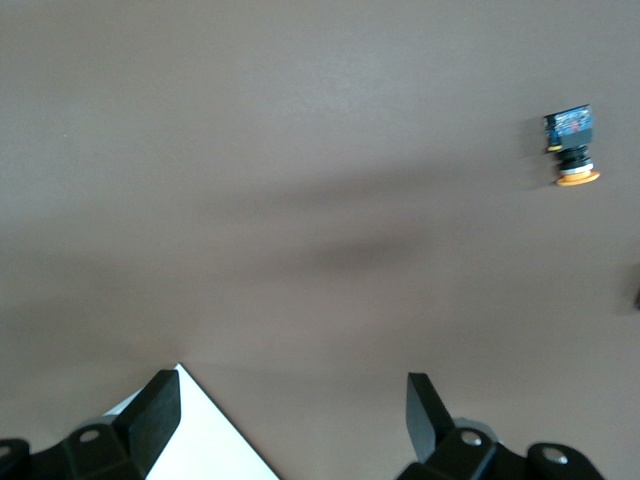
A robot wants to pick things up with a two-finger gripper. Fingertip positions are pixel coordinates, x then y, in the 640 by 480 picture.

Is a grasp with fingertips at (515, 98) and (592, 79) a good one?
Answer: No

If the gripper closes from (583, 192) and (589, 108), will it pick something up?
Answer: No

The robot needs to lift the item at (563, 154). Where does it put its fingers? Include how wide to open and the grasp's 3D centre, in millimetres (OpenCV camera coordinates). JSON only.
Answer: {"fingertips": [[535, 158], [596, 138]], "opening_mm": 65, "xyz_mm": [269, -103, 425]}

